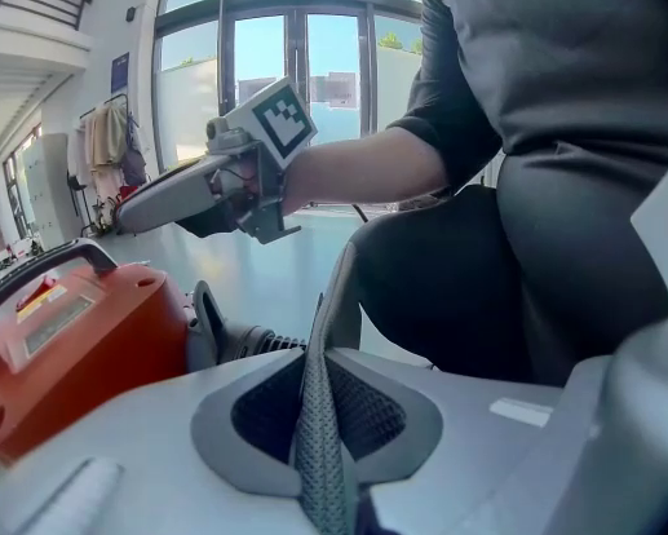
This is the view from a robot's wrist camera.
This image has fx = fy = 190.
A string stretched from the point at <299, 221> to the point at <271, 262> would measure 71.5 cm.
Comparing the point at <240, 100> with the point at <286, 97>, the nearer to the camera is the point at <286, 97>.
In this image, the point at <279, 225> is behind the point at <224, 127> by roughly 7.1 cm.
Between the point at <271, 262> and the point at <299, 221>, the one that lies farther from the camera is the point at <299, 221>.
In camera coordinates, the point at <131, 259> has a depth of 98.8 cm.
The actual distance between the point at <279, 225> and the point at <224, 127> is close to 12.2 cm.
